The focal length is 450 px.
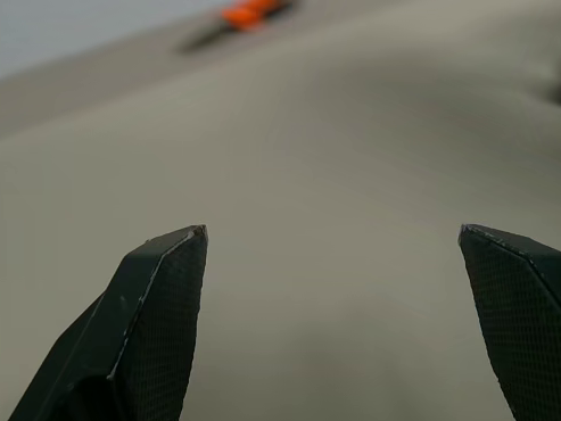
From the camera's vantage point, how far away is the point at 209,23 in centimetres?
52.4

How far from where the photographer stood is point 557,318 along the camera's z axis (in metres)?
0.065

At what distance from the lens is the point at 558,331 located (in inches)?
2.57

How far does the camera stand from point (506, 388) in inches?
3.21

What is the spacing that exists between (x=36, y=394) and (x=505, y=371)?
0.251ft

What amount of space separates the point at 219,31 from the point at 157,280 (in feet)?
1.559

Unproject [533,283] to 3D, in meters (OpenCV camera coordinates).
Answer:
(0.041, 0.012, 0.071)

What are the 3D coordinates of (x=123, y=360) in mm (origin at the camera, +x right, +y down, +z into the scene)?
(-21, 20, 61)

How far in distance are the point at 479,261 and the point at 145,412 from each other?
7.0 cm

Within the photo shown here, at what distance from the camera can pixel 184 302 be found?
0.086 m

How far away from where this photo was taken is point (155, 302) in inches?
2.79

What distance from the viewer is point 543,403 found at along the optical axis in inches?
2.74

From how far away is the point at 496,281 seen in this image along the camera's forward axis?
8.5 centimetres

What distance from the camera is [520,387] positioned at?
0.251 ft

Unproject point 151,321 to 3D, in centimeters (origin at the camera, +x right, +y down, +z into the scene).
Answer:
(-1.9, 1.7, 6.9)
